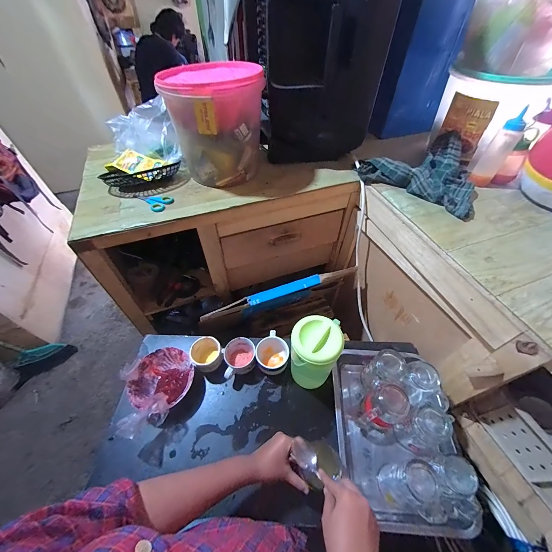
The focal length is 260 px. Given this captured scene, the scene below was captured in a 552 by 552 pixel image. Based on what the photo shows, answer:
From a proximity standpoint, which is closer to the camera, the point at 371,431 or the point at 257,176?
the point at 371,431

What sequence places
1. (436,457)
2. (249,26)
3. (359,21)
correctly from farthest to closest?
(249,26)
(359,21)
(436,457)

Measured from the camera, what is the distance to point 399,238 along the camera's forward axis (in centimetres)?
67.6

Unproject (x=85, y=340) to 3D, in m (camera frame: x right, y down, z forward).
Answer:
(-1.227, 0.416, 1.646)

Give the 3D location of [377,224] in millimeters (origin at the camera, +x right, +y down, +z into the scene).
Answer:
(295, -149, 743)

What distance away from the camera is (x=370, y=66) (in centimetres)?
64.2

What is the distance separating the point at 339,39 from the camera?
0.582 meters

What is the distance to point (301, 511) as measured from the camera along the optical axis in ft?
1.686

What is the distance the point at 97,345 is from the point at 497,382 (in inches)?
77.04

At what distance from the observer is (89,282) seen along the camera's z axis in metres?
1.926

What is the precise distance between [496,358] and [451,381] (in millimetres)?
166

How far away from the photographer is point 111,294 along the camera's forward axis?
756mm

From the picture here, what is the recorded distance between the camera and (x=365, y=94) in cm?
69.2

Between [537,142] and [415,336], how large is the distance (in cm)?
59.1

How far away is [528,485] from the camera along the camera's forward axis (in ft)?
1.850

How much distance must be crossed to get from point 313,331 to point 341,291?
22.85 inches

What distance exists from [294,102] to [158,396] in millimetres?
823

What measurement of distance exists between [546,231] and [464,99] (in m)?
0.403

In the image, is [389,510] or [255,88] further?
[255,88]

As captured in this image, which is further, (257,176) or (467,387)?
(257,176)

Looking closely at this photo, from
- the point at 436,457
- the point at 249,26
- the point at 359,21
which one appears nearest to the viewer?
the point at 436,457

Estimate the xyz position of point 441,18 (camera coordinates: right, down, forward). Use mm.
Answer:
(516, -801, 793)

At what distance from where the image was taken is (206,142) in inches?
25.90
